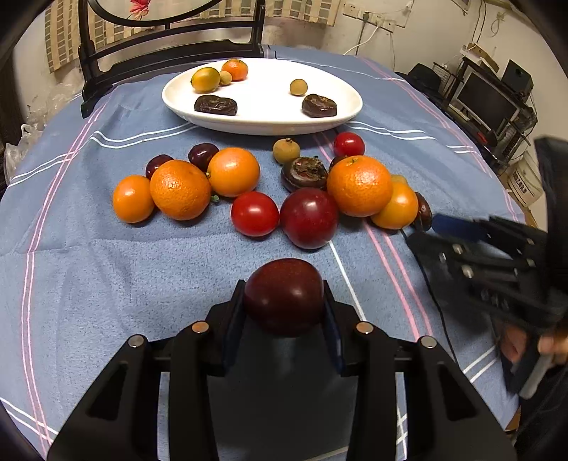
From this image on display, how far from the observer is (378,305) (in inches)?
5.11

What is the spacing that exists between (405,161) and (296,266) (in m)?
0.21

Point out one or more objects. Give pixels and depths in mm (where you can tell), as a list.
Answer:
- small tomato [349, 144]: 190 mm
- table [89, 291]
- small tan fruit [286, 151]: 173 mm
- red tomato [255, 213]: 130 mm
- big orange [359, 186]: 122 mm

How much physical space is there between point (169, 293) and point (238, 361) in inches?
2.27

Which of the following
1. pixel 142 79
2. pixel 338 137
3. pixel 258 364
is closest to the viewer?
pixel 258 364

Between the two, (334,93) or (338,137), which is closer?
(338,137)

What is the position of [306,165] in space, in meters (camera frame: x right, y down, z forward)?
(0.019, -0.051, 0.161)

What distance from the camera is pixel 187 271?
12.7cm

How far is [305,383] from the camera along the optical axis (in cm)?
10.0

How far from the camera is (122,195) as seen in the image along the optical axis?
0.388 ft

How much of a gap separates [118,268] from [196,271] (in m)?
0.06

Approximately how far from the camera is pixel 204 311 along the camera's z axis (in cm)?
11.5

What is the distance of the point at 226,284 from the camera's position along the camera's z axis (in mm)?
126

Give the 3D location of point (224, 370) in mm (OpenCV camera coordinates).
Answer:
(-19, 47, 62)

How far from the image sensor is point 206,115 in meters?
0.16

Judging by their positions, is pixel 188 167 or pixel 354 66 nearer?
pixel 188 167

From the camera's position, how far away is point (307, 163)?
0.16 metres

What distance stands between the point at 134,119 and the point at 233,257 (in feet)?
0.79
